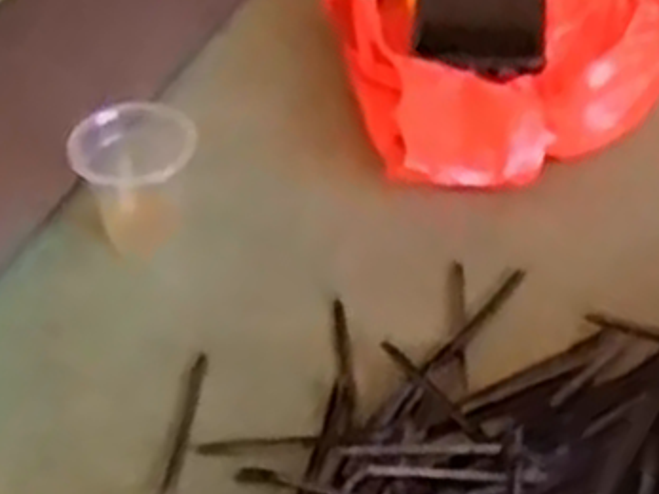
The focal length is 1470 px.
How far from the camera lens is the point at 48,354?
0.723m

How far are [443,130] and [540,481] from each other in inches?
8.45

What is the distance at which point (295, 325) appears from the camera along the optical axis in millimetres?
731

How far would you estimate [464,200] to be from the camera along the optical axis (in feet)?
2.598

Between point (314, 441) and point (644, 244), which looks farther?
point (644, 244)

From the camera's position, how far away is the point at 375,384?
701 mm

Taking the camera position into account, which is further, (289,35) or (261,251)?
(289,35)

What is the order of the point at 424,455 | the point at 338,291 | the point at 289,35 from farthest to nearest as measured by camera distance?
1. the point at 289,35
2. the point at 338,291
3. the point at 424,455

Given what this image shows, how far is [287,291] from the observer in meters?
0.748

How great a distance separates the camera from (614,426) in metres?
0.646

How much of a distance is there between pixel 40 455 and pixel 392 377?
0.552 ft

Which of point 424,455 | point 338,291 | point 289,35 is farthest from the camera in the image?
point 289,35

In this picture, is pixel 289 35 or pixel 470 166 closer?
pixel 470 166

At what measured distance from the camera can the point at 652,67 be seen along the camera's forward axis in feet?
2.687

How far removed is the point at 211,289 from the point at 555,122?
21.0 cm

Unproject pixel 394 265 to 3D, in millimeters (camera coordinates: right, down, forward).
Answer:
(33, 9, 760)

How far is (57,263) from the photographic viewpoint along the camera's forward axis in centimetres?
77.0

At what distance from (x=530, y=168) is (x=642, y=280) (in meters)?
0.089

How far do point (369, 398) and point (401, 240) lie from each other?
111mm

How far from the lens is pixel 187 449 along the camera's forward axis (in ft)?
2.244

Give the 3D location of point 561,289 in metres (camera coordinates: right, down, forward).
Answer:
(0.119, 0.022, 0.746)

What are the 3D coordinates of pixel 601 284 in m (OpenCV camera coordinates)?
(0.140, 0.019, 0.749)

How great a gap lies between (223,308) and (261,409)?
0.069 m
